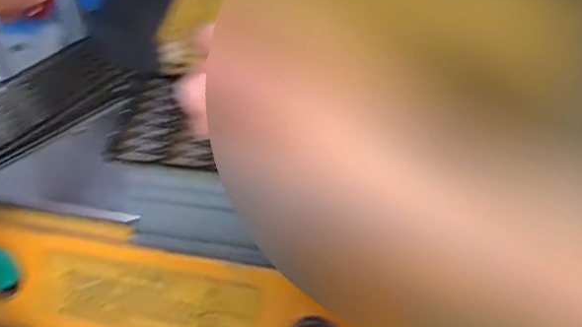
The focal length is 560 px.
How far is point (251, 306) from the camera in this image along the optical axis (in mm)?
386

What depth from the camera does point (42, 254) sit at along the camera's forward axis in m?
0.394

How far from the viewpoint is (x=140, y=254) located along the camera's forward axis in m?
0.379

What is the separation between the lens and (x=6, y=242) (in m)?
0.397

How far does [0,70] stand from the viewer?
523 mm

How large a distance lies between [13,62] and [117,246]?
268 mm

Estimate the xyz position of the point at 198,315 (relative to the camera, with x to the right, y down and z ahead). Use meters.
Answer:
(-0.065, 0.104, 0.393)

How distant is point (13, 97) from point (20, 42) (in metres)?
0.084

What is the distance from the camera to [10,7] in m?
0.333

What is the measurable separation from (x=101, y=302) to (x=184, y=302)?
6.2 centimetres

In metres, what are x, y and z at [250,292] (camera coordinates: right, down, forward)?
(-0.029, 0.085, 0.383)

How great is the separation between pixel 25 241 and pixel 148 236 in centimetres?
9.8

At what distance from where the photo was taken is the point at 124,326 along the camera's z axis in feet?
1.317

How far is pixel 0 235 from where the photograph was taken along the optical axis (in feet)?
1.296

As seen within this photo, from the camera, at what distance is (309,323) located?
15.02 inches

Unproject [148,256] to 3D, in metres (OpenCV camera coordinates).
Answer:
(-0.097, 0.063, 0.379)

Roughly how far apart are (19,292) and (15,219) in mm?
60

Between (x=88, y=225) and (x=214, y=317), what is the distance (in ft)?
0.353
